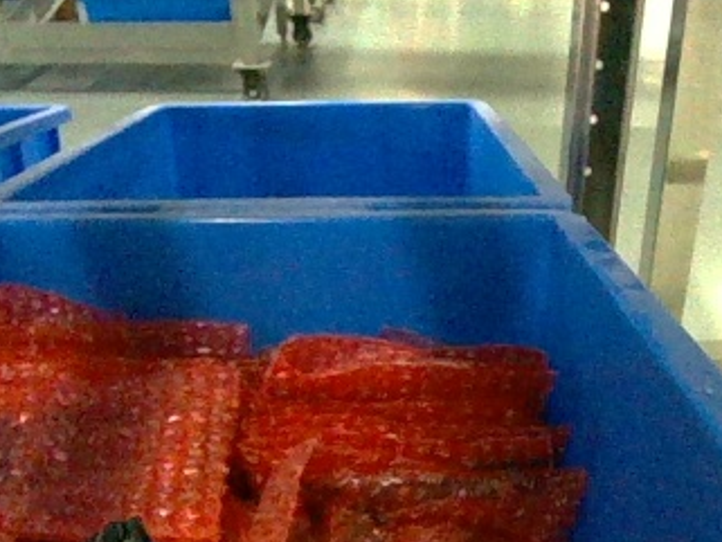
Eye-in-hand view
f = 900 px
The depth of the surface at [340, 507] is 14 inches.
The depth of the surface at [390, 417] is 16 inches.
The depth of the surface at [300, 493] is 14 inches.
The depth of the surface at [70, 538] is 13 inches.
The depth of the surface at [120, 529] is 4 inches.
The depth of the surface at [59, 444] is 15 inches.
